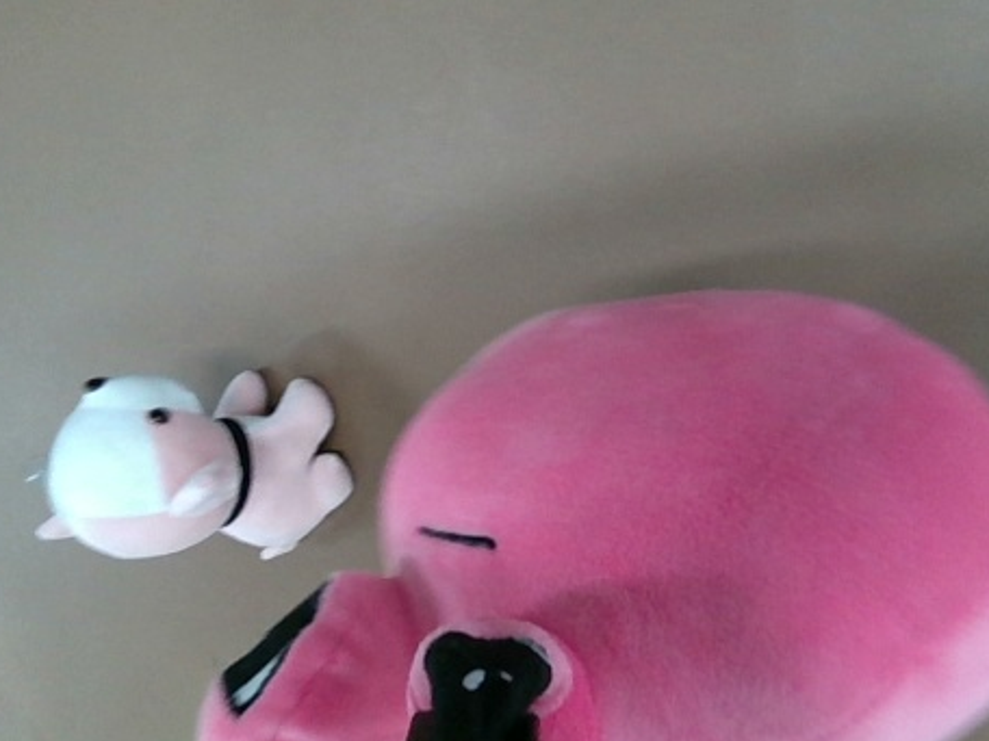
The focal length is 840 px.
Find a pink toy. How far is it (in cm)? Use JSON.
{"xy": [150, 475], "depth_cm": 47.5}
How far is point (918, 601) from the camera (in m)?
0.219
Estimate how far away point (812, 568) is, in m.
0.210
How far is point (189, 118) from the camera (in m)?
0.549
